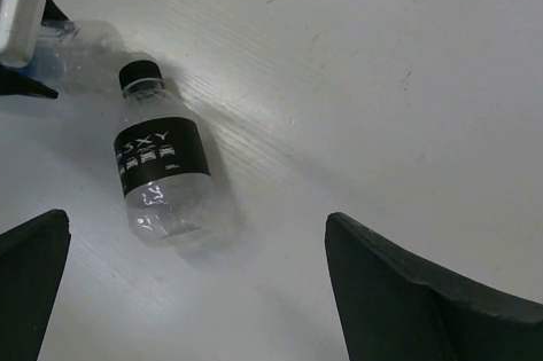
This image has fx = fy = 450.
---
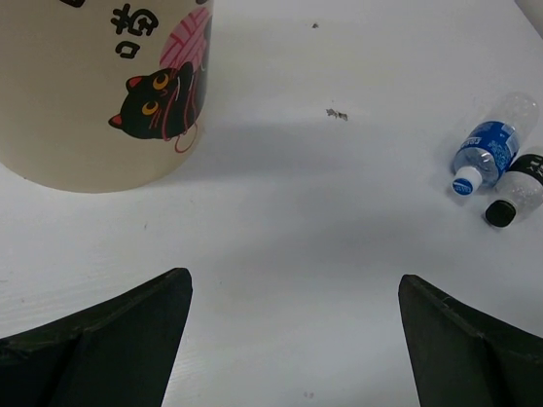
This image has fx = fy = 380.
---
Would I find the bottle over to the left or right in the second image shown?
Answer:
right
